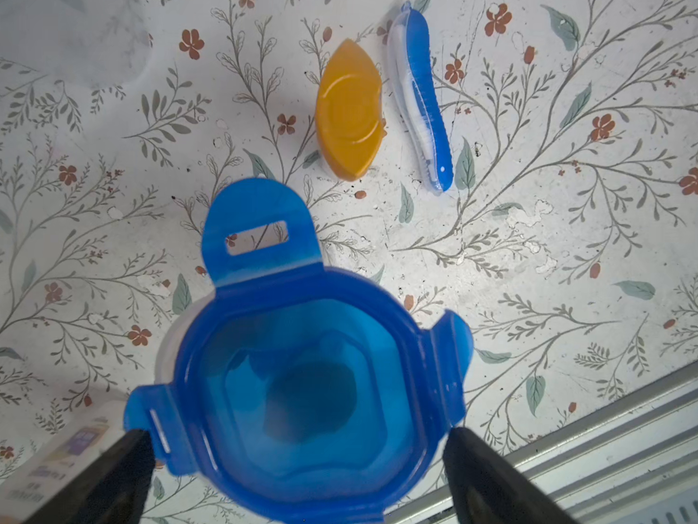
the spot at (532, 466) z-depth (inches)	11
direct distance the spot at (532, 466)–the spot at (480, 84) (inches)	11
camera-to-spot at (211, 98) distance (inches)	8
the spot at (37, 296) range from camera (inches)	9
